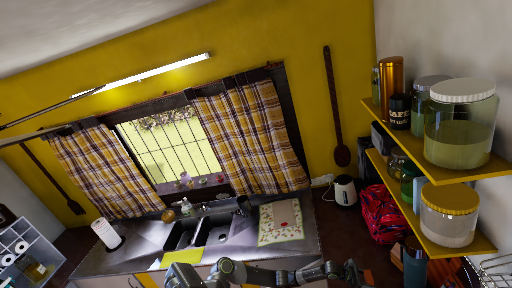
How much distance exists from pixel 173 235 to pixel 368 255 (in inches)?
62.42

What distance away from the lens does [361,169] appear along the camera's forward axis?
5.750ft

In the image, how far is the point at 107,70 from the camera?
1704mm

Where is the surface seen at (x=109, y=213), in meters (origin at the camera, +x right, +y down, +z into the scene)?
(-1.435, 0.681, 2.318)

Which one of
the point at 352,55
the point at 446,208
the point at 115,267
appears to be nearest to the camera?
the point at 446,208

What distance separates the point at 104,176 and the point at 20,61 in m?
1.127

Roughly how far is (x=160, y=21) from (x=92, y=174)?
1469 mm

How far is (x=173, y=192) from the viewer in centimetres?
221.1

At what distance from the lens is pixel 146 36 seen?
1.566 meters

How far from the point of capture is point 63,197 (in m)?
2.395

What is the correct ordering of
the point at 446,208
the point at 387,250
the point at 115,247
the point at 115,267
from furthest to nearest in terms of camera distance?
the point at 115,247 → the point at 115,267 → the point at 387,250 → the point at 446,208

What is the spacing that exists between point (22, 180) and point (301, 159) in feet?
8.892

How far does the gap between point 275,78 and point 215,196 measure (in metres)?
1.200

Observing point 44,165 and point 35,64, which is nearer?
point 35,64

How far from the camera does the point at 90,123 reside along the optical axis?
5.976 feet

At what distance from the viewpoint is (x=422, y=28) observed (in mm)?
931

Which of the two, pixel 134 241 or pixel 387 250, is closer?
pixel 387 250

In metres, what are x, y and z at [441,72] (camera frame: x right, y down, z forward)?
(0.682, -0.263, 0.871)

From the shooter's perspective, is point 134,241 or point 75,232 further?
point 75,232

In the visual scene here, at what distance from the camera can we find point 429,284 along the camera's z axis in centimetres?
118.3

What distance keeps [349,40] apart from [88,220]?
2.982 metres

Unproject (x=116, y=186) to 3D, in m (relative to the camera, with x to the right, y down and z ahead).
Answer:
(-1.263, 0.385, 2.143)

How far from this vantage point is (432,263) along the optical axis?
3.813 feet
